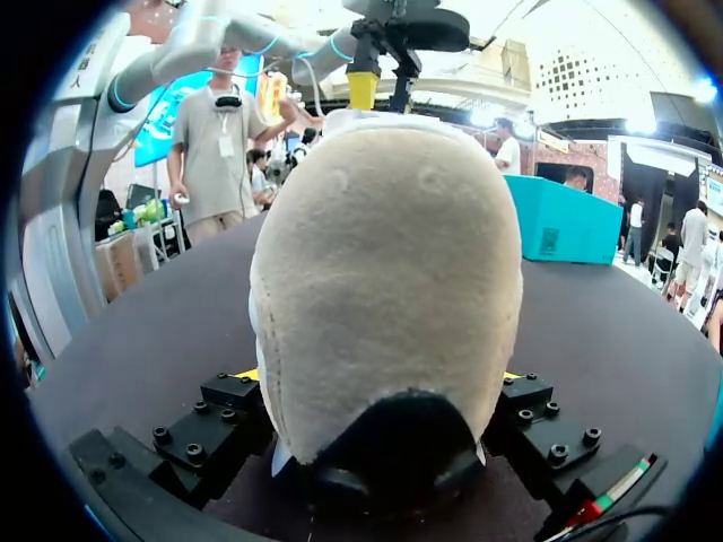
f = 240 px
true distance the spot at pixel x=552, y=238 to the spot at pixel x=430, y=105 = 6628 mm
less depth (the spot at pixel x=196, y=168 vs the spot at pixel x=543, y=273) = the spot at pixel x=543, y=273
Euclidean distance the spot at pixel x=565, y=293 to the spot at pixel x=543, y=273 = 61 mm
